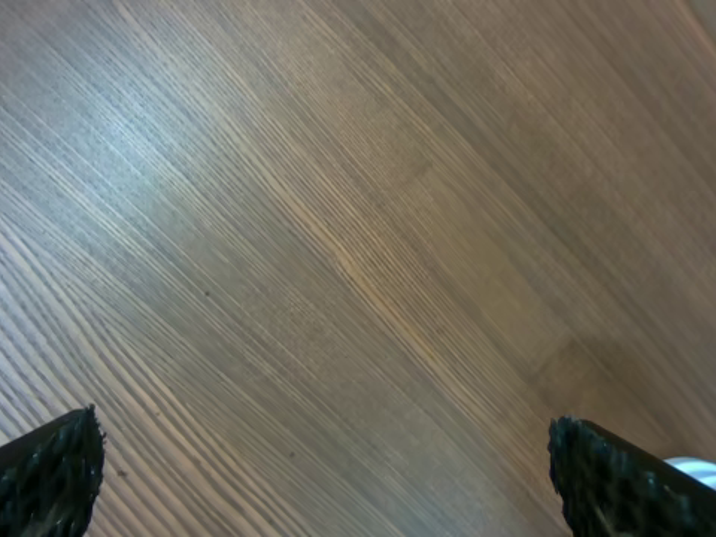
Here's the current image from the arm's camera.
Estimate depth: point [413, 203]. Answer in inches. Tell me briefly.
Looks like 13.0 inches.

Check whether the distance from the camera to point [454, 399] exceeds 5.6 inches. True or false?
True.

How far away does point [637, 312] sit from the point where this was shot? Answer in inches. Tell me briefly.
15.0 inches from the camera.

